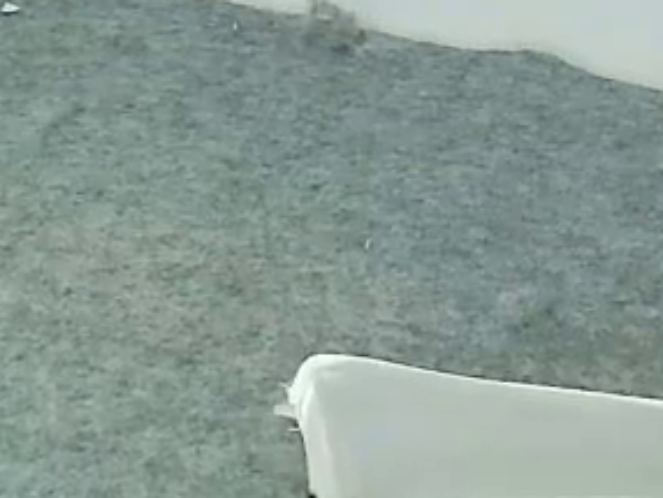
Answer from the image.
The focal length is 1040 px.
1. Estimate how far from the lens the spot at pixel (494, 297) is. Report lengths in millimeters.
398
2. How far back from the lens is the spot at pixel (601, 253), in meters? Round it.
0.42
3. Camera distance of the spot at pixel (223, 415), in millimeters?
348
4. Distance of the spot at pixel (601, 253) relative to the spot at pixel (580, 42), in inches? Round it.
6
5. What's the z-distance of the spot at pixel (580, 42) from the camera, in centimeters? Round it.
53
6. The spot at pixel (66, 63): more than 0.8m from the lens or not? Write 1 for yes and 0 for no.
0
